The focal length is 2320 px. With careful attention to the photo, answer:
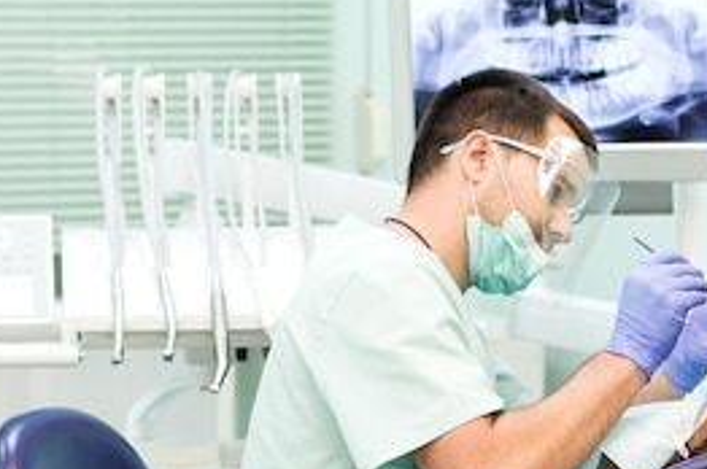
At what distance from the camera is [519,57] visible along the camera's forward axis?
2909 mm

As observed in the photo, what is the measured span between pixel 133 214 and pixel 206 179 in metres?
1.33

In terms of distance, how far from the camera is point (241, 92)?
9.96ft

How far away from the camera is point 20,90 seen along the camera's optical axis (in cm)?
445

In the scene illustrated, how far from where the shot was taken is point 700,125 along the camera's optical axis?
9.48 ft

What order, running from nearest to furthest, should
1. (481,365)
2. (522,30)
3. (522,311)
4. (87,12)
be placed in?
(481,365)
(522,30)
(522,311)
(87,12)

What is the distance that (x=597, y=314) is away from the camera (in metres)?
3.26

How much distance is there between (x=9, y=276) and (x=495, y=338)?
0.93 metres

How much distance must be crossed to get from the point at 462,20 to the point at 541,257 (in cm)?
79

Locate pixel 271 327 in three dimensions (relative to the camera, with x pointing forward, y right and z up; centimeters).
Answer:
(278, -10, -11)

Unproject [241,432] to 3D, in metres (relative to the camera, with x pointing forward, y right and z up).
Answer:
(4.10, -0.20, -0.35)

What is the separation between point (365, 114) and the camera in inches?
176

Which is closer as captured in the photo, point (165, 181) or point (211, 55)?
point (165, 181)

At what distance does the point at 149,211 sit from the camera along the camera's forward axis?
2.92 m

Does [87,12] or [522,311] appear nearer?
[522,311]

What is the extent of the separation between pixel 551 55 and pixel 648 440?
29.2 inches

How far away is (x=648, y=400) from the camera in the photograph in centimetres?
262

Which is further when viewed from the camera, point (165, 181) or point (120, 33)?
point (120, 33)

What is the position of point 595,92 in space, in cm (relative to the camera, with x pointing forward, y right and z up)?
(291, 30, 18)

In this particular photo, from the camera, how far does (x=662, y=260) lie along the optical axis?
2146 mm

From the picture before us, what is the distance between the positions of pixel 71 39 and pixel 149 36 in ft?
0.50

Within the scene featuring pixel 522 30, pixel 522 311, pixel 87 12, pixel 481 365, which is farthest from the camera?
pixel 87 12

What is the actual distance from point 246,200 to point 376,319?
1000 millimetres
